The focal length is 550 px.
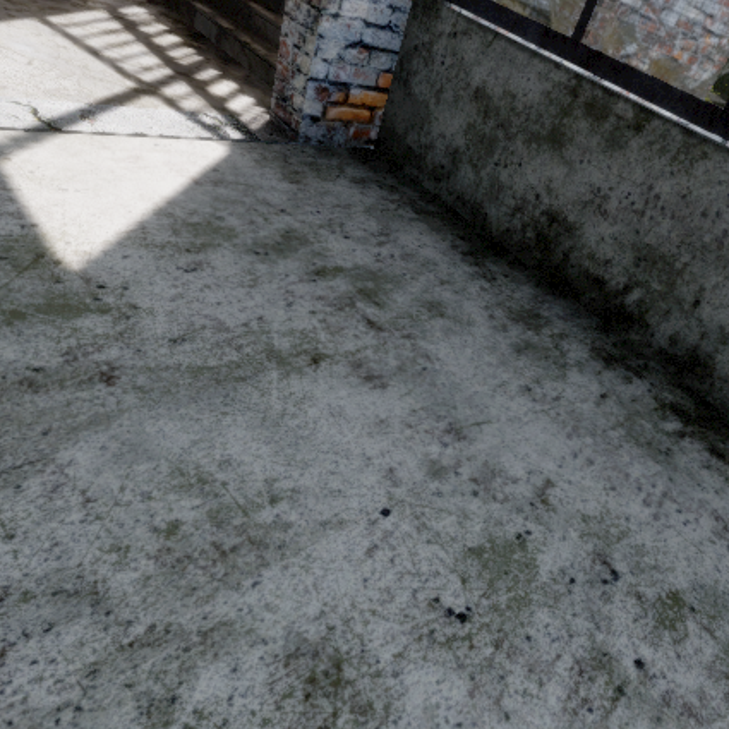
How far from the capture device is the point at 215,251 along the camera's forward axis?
195 centimetres

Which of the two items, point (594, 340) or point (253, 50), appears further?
point (253, 50)

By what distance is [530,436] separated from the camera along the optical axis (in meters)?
1.61

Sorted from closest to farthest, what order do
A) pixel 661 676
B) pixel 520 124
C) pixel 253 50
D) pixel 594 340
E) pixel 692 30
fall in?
1. pixel 661 676
2. pixel 594 340
3. pixel 520 124
4. pixel 253 50
5. pixel 692 30

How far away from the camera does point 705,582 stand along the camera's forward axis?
1331mm

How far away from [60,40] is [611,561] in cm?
359

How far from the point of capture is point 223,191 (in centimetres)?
231

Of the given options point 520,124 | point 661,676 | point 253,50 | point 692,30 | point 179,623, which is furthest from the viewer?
point 692,30

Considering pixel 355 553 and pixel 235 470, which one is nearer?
pixel 355 553

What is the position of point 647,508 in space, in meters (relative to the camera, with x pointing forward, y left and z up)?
(1.49, -0.82, -0.41)

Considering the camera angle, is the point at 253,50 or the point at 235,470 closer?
the point at 235,470

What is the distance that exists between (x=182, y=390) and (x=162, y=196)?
1.04 m

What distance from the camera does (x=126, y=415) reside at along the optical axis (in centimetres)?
132

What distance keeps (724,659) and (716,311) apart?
4.18ft

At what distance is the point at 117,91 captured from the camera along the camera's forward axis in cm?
278

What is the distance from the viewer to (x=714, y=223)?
188 cm

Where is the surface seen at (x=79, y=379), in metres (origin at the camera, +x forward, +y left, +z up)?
(1.37, 0.66, -0.04)

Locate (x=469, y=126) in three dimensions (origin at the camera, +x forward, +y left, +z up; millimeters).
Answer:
(2661, -524, 1170)

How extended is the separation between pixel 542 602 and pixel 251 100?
3072mm

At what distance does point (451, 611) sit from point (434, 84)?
8.36 ft

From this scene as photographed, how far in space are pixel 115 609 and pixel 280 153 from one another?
231cm

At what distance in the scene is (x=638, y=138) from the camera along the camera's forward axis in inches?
79.9

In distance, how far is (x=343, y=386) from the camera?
1.58 metres
